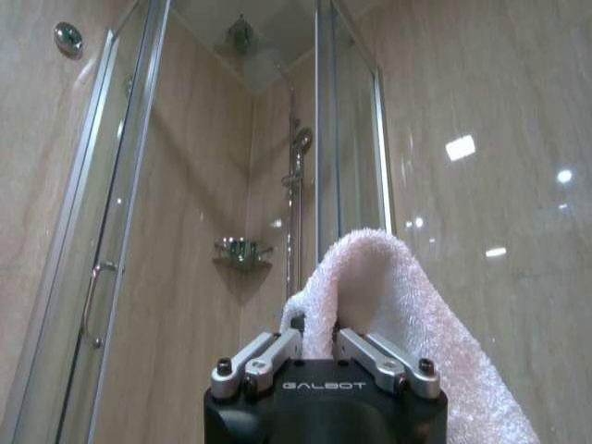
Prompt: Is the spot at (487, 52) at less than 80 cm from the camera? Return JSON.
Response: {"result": false}

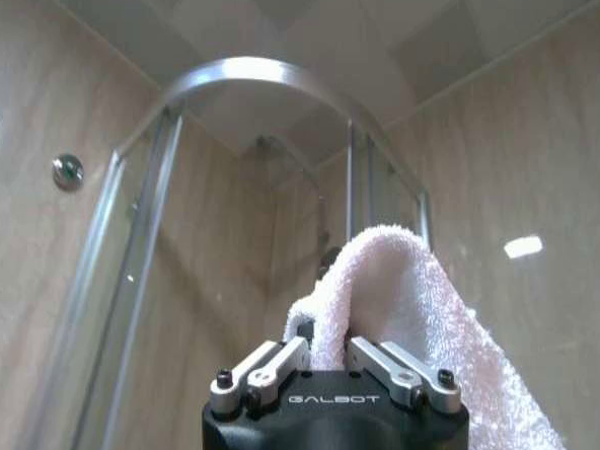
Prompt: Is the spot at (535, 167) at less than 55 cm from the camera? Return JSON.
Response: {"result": false}

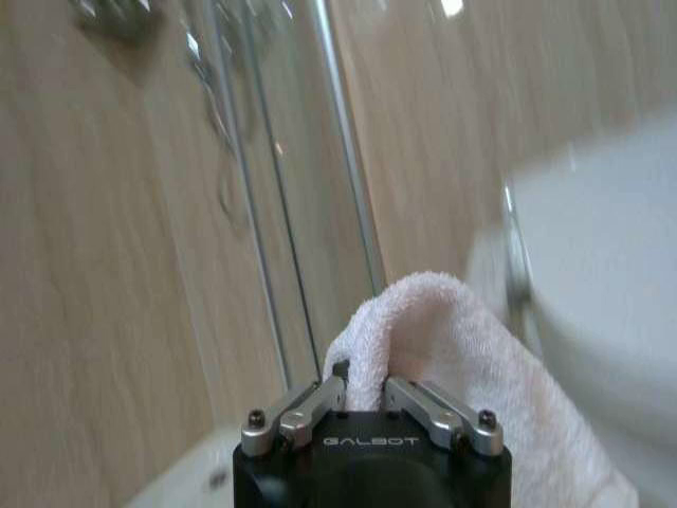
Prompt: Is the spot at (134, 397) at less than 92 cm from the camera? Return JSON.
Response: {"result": false}

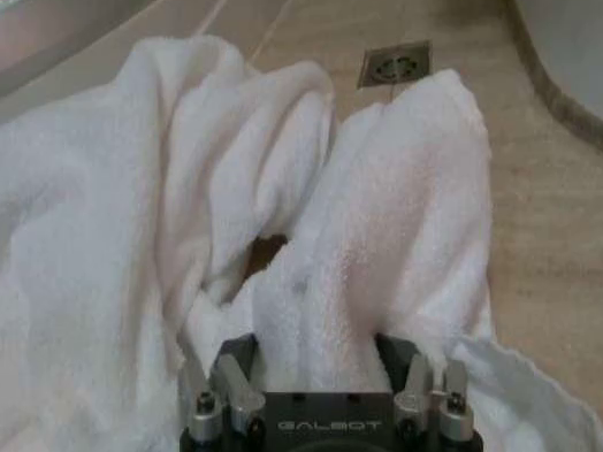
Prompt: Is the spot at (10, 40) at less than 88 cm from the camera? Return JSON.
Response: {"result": true}

